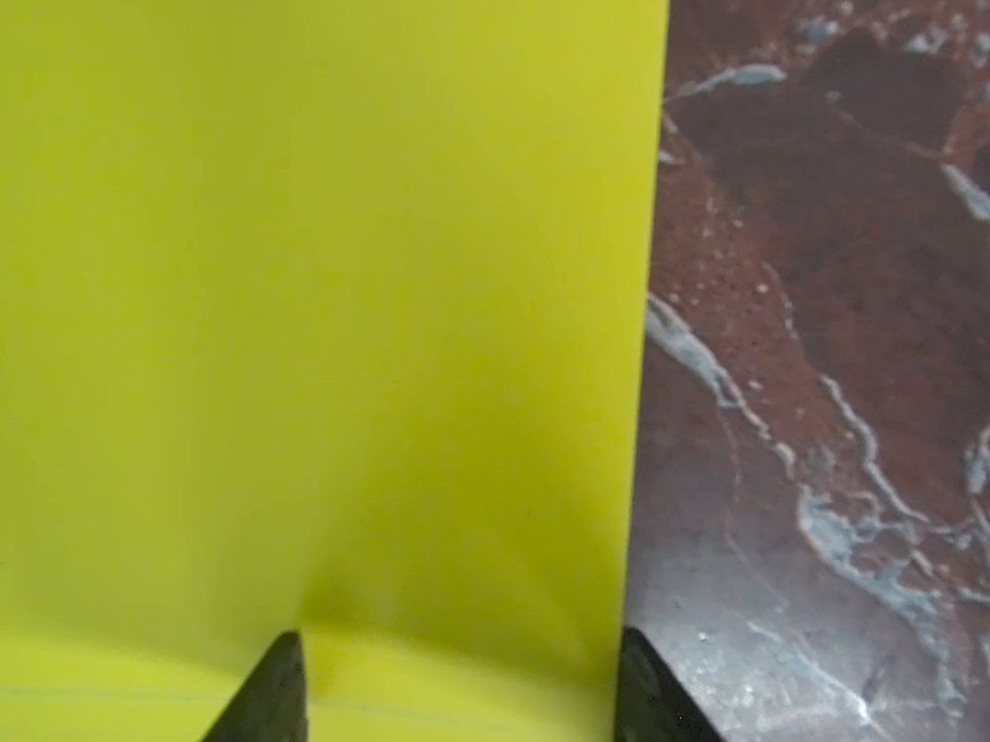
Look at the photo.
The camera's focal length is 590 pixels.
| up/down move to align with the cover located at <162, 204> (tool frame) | Up by 6 centimetres. |
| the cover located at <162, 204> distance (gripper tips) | 8 centimetres. |
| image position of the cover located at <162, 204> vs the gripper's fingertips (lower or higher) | Higher. |
